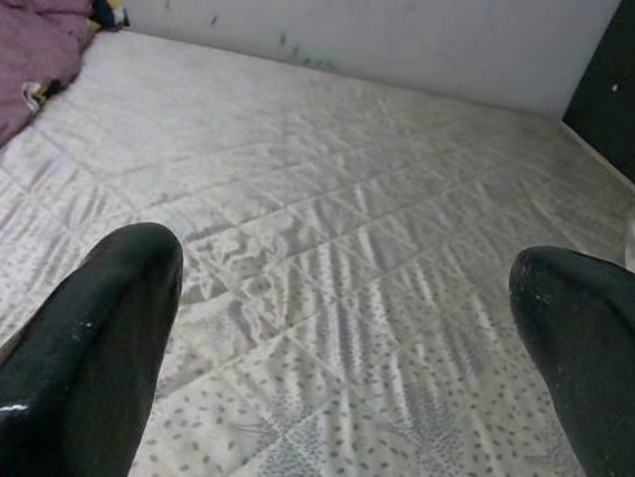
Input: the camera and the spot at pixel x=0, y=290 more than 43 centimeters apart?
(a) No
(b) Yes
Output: (b)
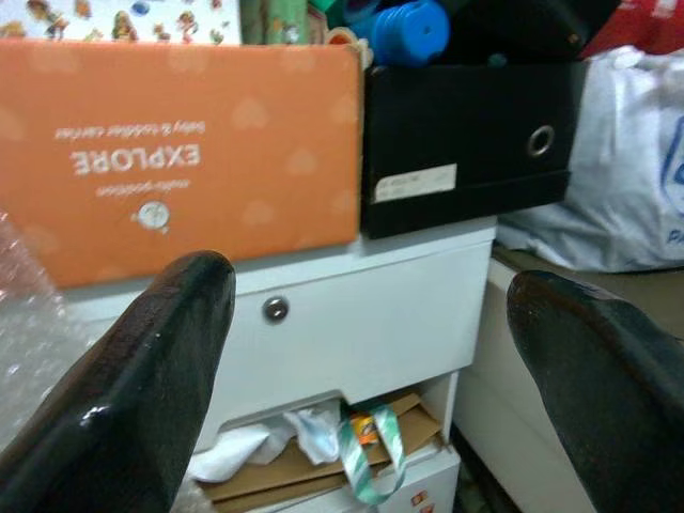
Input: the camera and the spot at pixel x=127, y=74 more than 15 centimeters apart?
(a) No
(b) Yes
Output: (b)
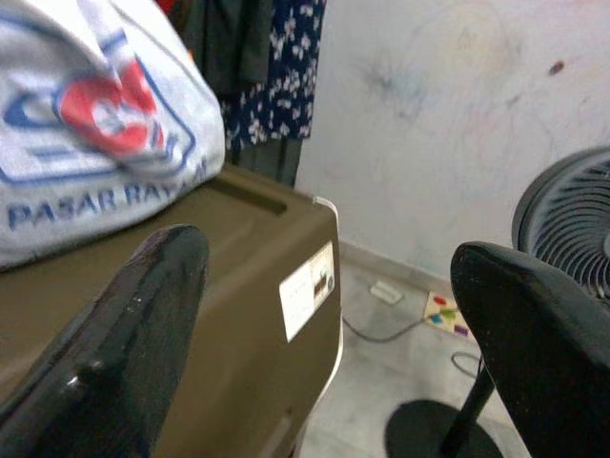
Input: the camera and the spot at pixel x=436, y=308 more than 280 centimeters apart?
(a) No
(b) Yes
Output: (a)
